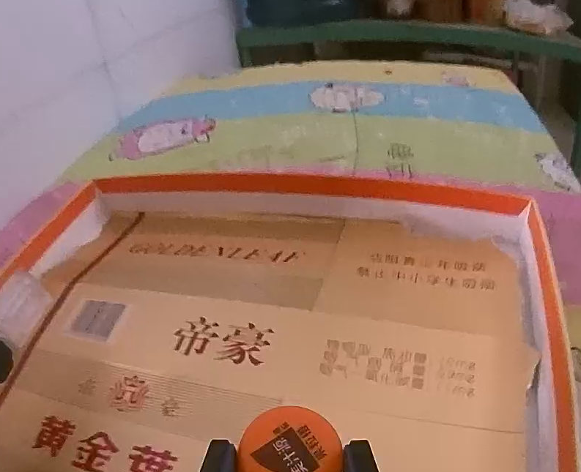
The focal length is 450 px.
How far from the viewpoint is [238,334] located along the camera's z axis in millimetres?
206

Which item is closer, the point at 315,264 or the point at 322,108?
the point at 315,264

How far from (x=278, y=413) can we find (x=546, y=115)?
2180 mm

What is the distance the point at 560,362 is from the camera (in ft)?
0.485

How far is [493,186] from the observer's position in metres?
0.307

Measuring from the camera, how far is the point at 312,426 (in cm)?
11.6

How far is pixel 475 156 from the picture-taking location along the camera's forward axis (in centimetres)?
35.1

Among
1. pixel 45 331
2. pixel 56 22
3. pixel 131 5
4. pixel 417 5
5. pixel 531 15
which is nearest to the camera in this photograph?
pixel 45 331

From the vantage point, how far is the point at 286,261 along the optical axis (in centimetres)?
25.1

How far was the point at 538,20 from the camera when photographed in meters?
0.806

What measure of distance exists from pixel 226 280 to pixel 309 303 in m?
0.050

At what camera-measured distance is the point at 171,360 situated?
0.199 metres

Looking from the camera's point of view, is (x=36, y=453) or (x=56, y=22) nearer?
(x=36, y=453)

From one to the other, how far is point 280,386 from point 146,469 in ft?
0.218

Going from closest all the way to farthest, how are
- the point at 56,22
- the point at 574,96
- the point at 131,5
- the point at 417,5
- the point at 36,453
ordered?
the point at 36,453, the point at 56,22, the point at 131,5, the point at 417,5, the point at 574,96

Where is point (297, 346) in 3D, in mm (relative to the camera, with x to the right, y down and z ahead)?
(3, 49, 196)

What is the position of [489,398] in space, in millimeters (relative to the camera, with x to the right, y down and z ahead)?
(82, 63, 163)

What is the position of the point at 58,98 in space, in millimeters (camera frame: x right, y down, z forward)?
(-254, -167, 446)

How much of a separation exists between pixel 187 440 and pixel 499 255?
0.613 feet

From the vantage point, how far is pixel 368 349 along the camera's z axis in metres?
0.191

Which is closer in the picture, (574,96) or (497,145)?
(497,145)

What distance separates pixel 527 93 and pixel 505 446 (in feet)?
6.830

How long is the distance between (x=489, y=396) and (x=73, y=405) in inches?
7.38
